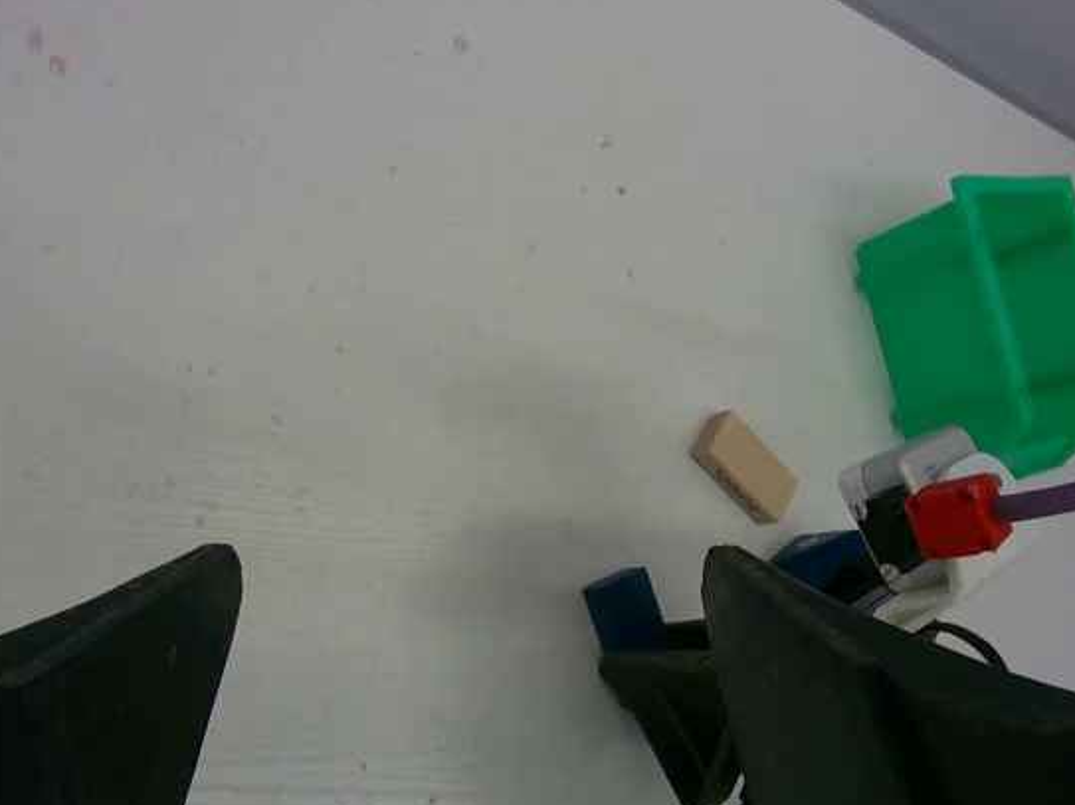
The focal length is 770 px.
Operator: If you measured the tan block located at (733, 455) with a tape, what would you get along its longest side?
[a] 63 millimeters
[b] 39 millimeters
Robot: [a] 63 millimeters
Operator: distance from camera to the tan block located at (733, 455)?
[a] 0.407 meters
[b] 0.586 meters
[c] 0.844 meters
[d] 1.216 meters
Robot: [a] 0.407 meters
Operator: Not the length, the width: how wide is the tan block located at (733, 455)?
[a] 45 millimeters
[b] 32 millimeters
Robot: [b] 32 millimeters
